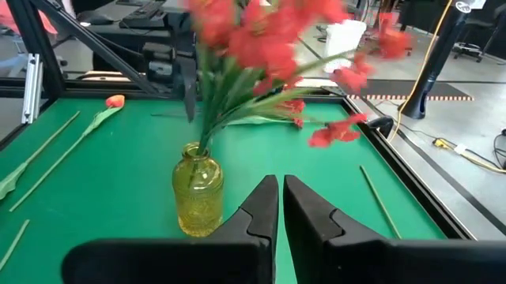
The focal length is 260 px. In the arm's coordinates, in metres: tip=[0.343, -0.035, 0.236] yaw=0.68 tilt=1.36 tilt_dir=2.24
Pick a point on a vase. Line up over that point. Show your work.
Vase: at (198, 173)
Where the gripper would land: below the image
Error right in the image ~ -0.069 m
Error up in the image ~ 0.148 m
Image right, in the arm's axes = (cos(yaw), sin(yaw)) = (cos(0.68), sin(0.68)) = (0.778, 0.629)
Image up, in the arm's axes = (-sin(yaw), cos(yaw)) = (-0.629, 0.778)
Move = error right * image right + error up * image up = -0.069 * (0.778, 0.629) + 0.148 * (-0.629, 0.778) = (-0.147, 0.072) m
Goal = tip + move = (0.343, -0.035) + (-0.147, 0.072) = (0.196, 0.037) m
Distance to move = sqrt((-0.147)**2 + 0.072**2) = 0.164 m
Already lined up (within 0.02 m)? 0.164 >= 0.02, so no
